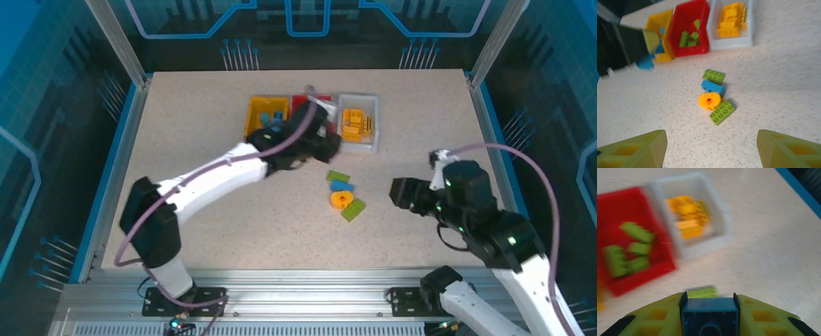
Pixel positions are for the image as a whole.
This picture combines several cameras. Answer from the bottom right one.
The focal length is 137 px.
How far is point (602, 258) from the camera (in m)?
0.242
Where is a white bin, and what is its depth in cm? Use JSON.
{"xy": [702, 246], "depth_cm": 28.5}
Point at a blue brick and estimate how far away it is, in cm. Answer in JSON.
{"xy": [710, 322], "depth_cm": 6.9}
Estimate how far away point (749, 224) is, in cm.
38.4
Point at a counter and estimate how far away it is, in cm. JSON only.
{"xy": [765, 255], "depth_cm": 35.5}
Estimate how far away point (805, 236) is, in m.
0.408
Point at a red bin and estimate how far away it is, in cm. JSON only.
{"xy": [642, 278], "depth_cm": 24.5}
